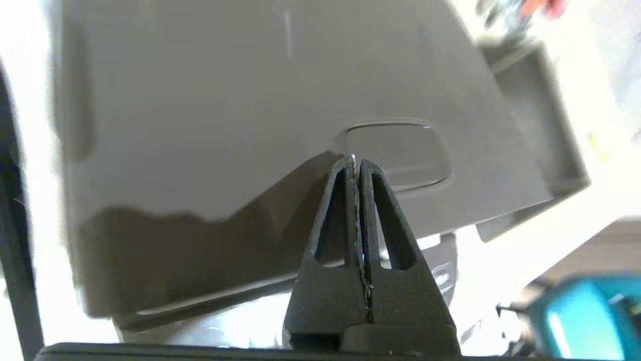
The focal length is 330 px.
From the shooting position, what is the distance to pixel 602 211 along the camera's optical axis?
0.760 metres

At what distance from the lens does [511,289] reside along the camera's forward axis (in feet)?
1.843

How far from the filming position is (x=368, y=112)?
15.9 cm

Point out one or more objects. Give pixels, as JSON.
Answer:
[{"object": "rectangular latch button", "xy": [395, 152]}]

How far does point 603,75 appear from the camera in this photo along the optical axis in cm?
83.6

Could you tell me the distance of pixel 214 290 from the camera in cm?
10.7

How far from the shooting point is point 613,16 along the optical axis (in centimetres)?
79.8

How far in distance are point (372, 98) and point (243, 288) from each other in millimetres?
109

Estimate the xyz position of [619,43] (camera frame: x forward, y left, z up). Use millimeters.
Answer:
(803, -733, 352)

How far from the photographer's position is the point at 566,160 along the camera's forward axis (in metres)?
0.749

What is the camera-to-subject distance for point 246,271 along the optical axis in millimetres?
110

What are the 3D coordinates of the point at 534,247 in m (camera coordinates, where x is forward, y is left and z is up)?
(0.625, -0.409, -0.120)
